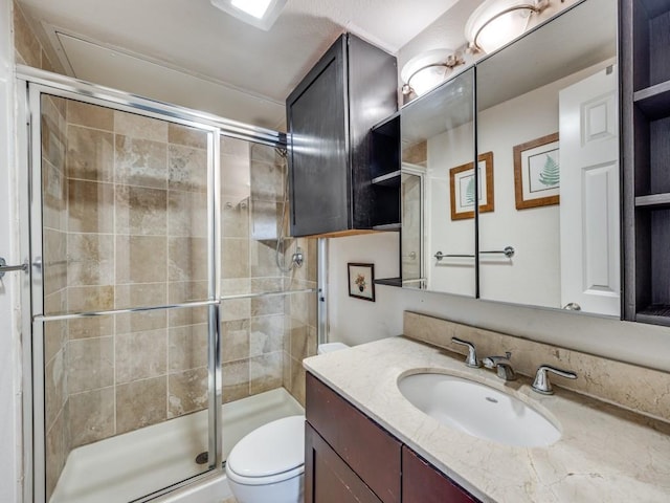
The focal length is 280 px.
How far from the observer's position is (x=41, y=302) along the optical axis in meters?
1.20

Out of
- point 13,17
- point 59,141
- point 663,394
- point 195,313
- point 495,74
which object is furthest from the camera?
point 195,313

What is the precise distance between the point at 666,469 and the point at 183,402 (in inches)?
93.5

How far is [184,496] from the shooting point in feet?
4.69

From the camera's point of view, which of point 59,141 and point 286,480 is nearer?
point 286,480

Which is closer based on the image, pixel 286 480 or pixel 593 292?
pixel 593 292

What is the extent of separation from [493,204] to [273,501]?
1432mm

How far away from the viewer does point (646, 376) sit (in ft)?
2.27

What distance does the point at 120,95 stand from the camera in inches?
51.1

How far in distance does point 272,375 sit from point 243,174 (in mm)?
1621

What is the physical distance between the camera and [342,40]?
1201 mm

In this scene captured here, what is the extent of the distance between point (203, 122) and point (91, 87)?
0.46 m

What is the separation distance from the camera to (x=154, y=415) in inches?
75.7

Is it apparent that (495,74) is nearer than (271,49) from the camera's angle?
Yes

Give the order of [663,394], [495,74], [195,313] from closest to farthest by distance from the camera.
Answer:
[663,394], [495,74], [195,313]

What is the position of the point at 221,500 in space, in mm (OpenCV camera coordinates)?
(-615, 1347, 1508)

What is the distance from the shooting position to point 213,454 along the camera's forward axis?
1589mm

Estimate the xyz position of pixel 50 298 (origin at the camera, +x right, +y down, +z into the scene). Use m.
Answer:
(-1.36, 0.22, 1.33)

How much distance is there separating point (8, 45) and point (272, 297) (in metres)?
1.83

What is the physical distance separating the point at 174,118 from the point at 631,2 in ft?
5.65

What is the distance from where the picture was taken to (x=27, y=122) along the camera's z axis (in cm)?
115

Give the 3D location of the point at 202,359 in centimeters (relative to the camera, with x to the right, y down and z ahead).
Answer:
(-98, 80, 206)

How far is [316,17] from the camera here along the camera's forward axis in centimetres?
119
